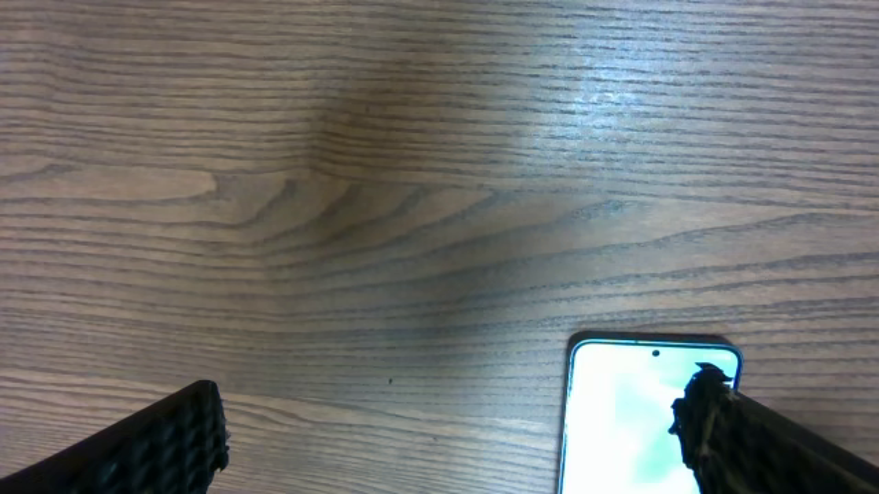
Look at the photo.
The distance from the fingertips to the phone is 15.0 cm.
